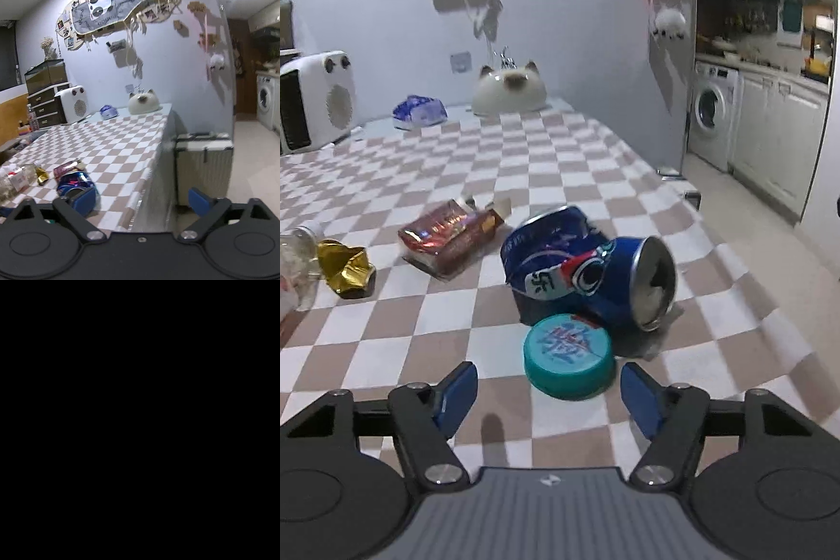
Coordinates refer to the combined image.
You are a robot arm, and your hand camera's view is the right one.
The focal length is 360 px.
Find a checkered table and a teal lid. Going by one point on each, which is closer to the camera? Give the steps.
Checkered table: at (550, 161), depth ≈ 46.1 cm
Teal lid: at (569, 355), depth ≈ 18.6 cm
Depths: 18.6 < 46.1
Answer: teal lid
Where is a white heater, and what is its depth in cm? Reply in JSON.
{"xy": [315, 99], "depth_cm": 57.0}
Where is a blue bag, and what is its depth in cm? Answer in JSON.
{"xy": [419, 112], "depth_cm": 67.8}
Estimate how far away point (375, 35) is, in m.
0.722
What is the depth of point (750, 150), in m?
2.117
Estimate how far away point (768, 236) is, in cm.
177.3
